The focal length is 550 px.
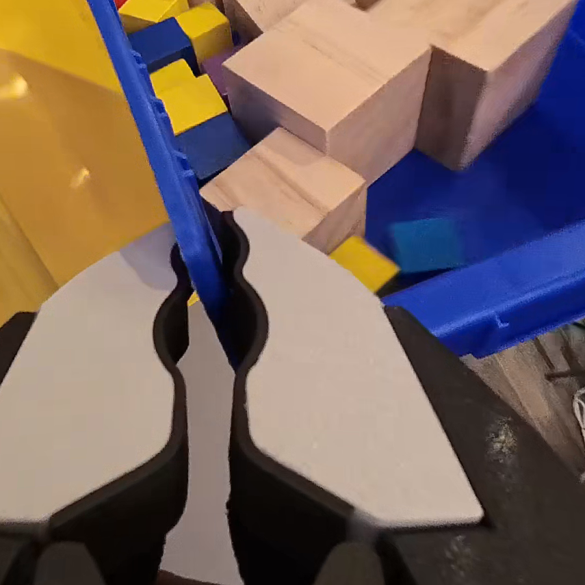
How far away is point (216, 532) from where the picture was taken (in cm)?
32.0

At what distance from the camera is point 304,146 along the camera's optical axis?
7.11 inches

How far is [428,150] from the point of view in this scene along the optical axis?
22.0 centimetres

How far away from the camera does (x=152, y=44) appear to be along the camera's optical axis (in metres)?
0.234

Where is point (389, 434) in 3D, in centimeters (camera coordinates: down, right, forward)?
(1.8, 1.2, 7.7)

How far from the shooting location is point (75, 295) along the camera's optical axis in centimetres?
9.3

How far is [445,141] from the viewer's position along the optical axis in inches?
8.30

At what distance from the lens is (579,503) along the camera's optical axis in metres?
0.072

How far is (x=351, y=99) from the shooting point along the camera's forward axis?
175 mm

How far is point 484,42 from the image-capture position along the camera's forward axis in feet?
0.602
